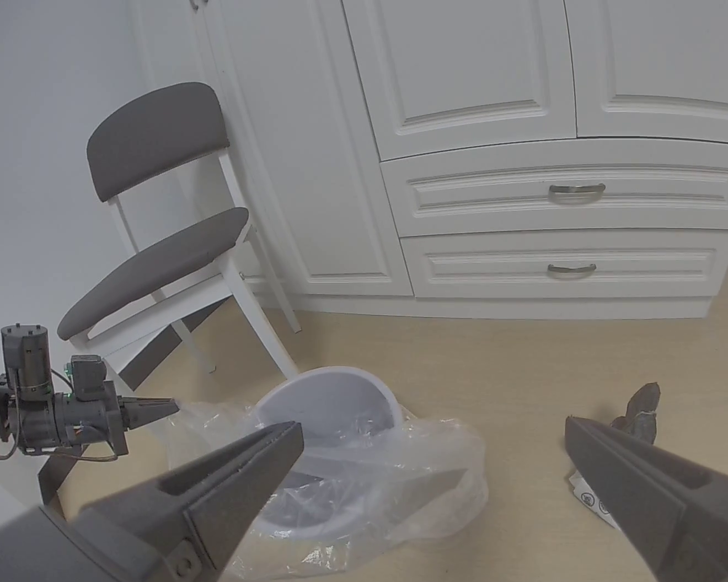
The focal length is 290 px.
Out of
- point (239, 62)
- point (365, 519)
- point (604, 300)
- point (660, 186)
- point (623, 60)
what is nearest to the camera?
point (365, 519)

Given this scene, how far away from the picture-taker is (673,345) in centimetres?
40.6

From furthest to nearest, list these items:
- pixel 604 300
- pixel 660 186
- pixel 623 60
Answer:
1. pixel 604 300
2. pixel 660 186
3. pixel 623 60

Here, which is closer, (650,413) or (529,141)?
(650,413)

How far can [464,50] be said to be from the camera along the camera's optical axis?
0.39m

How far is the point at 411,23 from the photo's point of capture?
396 mm

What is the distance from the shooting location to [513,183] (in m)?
0.48

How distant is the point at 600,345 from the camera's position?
1.658 feet

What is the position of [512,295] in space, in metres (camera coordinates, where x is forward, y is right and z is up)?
(0.633, 0.359, -0.011)

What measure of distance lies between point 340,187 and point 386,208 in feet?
0.41

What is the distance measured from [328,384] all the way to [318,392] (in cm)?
2.2

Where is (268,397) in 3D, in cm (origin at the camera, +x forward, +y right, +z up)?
(40.1, -14.1, -15.1)

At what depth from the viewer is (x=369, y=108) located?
20.83 inches

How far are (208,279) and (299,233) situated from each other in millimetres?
402

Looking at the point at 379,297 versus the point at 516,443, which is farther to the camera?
the point at 379,297

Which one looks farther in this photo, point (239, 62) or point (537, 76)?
point (239, 62)

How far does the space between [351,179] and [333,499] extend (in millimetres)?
609

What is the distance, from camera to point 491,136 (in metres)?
0.46

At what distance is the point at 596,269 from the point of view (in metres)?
0.49

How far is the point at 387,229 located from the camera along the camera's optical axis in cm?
68.3

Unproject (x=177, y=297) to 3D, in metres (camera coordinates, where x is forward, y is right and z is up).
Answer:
(0.444, -0.309, -0.012)

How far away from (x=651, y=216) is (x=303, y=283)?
95.2 centimetres

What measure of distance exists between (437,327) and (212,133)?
0.77 meters
